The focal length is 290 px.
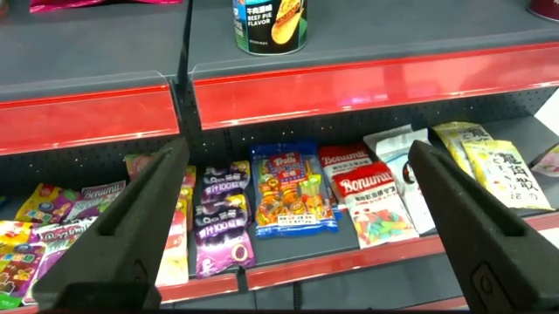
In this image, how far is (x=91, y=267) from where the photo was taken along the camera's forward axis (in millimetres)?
71

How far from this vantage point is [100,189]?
65.3 cm

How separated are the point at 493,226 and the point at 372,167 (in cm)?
57.2

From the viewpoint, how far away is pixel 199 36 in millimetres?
272

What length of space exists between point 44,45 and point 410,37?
34.7 cm

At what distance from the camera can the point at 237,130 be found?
2.156 ft

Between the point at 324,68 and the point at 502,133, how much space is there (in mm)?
787

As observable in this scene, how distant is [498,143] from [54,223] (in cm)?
103.4

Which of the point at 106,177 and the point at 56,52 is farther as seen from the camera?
the point at 106,177

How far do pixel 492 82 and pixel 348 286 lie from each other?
2.577 ft

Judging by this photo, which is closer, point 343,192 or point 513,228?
point 513,228

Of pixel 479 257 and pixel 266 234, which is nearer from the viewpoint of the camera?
pixel 479 257

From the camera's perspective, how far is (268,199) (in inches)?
23.33

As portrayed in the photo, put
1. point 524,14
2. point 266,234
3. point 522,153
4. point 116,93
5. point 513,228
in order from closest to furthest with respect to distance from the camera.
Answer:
point 513,228 < point 116,93 < point 524,14 < point 266,234 < point 522,153

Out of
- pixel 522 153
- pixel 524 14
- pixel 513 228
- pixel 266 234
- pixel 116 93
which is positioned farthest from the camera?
pixel 522 153

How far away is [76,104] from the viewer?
0.22 metres

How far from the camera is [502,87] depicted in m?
0.26

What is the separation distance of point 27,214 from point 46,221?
0.06 m

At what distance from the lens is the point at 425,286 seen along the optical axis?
35.91 inches

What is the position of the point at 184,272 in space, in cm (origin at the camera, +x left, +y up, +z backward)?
(17.8, -20.0, -52.5)

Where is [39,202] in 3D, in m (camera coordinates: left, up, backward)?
(0.527, -0.084, -0.619)

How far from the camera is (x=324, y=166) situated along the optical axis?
669mm

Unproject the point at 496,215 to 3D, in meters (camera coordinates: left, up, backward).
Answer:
(-0.067, -0.016, -0.088)
